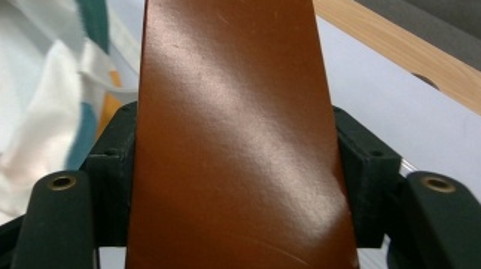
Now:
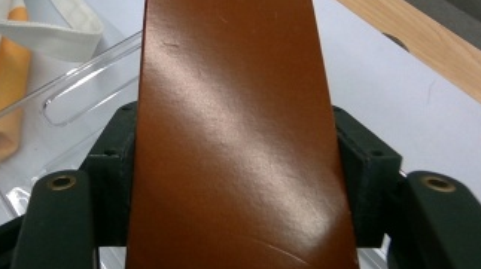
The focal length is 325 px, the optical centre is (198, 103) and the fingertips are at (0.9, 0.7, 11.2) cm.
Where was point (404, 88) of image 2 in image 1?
[440, 123]
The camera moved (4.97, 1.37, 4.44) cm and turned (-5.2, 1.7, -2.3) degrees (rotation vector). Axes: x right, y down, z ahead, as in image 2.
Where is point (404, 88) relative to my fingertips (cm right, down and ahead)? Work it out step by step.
Same point in image 1: (440, 123)
Lens distortion: small, but the parallax is too slight for a reliable depth
Estimated depth ~ 28.2 cm
Right of the camera = (x - centre x) * depth / focal length = (404 - 198) * 28.2 / 325 = 17.9 cm
Down from the camera = (y - centre y) * depth / focal length = (88 - 103) * 28.2 / 325 = -1.3 cm
From the fingertips = (right, down, depth) - fingertips = (17.9, -1.3, 28.2) - (0.9, 0.7, 11.2) = (17.0, -2.0, 17.0) cm
Would the fingertips close on that exact spot? no
